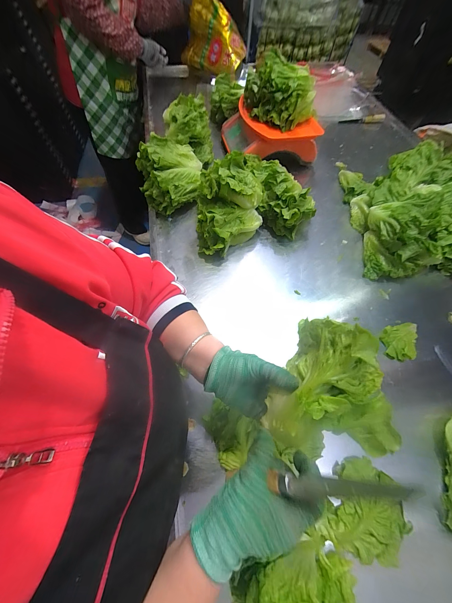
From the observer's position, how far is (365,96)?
1122 millimetres

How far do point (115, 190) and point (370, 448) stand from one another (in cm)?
202.0

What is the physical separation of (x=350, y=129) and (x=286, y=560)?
137.0 cm

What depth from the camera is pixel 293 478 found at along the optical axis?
0.218 meters

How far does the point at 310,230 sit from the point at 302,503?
64.8cm

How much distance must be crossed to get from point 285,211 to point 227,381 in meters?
0.494

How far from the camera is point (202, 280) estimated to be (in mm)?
577

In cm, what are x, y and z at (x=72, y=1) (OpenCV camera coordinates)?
(-53.6, -104.5, 79.3)

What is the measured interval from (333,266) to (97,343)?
60.4 centimetres

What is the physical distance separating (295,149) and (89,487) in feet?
3.136

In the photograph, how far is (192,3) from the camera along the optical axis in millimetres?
1051

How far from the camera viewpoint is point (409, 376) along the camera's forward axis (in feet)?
1.690

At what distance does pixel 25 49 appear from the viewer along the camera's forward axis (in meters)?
1.470

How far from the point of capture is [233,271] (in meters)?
0.591

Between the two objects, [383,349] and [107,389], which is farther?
[383,349]

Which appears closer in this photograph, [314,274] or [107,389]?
[107,389]

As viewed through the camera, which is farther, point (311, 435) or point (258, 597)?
point (258, 597)

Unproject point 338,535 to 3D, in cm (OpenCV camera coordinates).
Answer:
(17.2, 35.6, 34.5)

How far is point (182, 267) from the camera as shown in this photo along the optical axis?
1.967 feet

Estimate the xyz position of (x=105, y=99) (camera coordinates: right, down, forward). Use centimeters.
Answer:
(-56.9, -95.2, 107.1)

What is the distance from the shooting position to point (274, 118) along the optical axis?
715mm

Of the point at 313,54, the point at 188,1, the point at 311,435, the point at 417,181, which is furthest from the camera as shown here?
the point at 313,54

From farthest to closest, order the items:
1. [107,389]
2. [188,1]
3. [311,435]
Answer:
[188,1]
[311,435]
[107,389]
